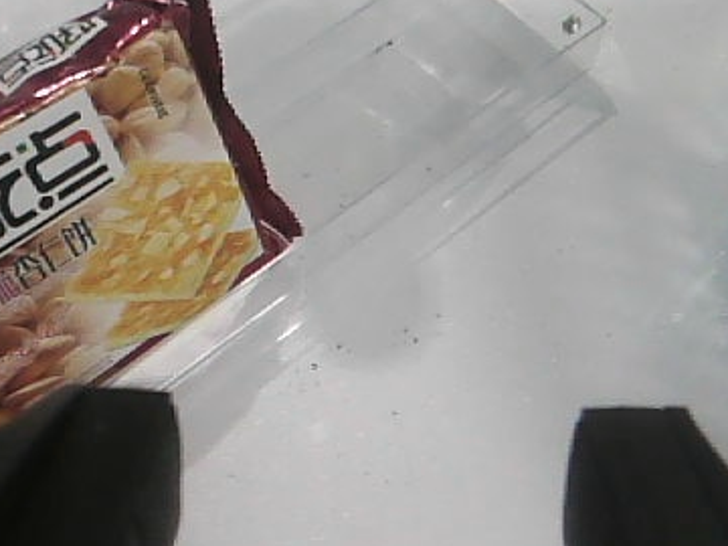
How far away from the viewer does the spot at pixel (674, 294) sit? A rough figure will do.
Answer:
approx. 40 cm
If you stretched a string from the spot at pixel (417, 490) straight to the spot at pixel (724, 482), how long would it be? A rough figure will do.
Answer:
approx. 27 cm
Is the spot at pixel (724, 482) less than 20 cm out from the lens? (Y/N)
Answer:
Y
